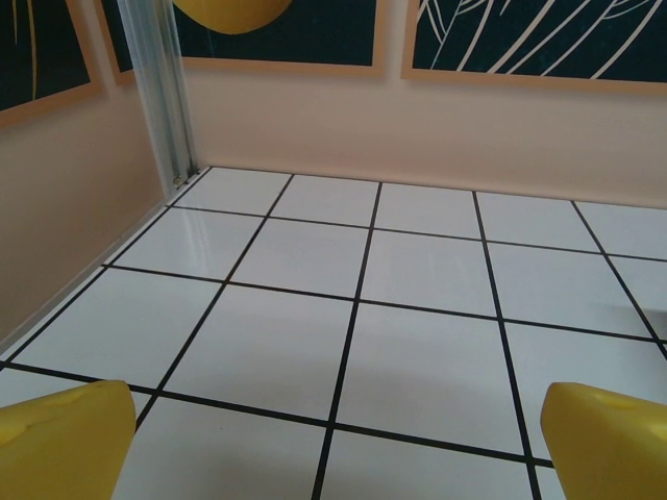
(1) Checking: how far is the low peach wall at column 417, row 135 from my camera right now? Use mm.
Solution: 459 mm.
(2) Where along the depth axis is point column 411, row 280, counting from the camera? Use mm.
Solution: 315 mm.
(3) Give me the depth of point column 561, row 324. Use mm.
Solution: 278 mm.
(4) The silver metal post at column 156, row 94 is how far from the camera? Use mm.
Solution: 456 mm.
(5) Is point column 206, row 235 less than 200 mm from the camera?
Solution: Nope.
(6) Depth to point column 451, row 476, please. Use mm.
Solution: 194 mm.
